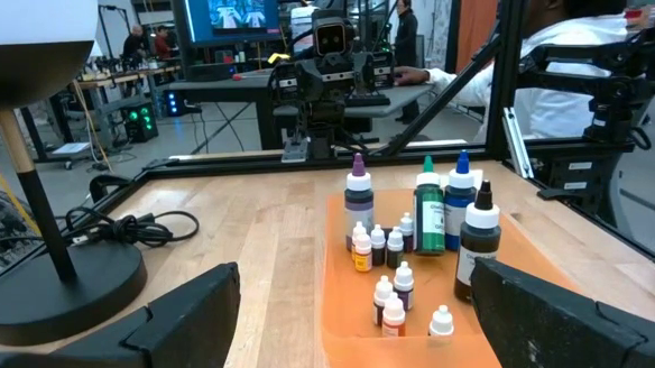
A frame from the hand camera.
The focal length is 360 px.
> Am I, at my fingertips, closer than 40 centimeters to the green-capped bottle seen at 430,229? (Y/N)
Y
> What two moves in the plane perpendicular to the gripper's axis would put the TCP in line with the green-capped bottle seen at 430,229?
11.2 centimeters right, 10.7 centimeters down
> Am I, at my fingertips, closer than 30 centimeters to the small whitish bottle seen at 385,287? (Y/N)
Y
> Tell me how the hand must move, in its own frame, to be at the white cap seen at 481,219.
13.1 centimeters right, 6.4 centimeters down, 19.8 centimeters forward
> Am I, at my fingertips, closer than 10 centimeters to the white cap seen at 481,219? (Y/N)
N
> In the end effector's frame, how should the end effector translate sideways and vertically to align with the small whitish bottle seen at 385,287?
4.6 centimeters right, 11.8 centimeters down
